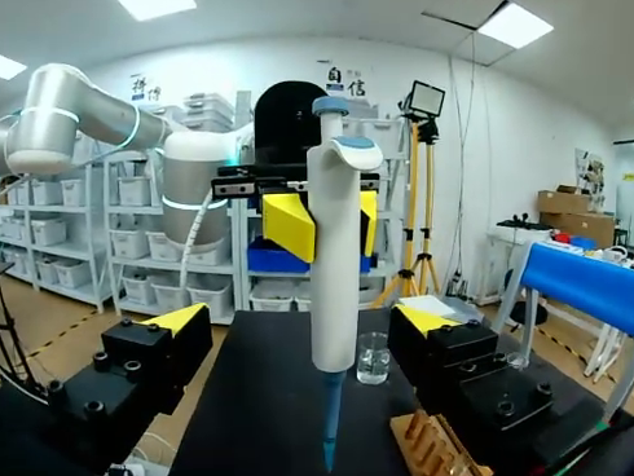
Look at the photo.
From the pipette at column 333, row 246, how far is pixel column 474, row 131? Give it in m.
3.008 metres
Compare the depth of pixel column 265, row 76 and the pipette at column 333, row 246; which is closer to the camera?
the pipette at column 333, row 246
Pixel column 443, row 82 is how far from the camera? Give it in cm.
227.1 centimetres
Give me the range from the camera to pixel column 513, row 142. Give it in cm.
243.9 centimetres
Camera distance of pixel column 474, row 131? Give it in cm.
238.1 centimetres
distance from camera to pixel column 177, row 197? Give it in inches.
13.2 inches
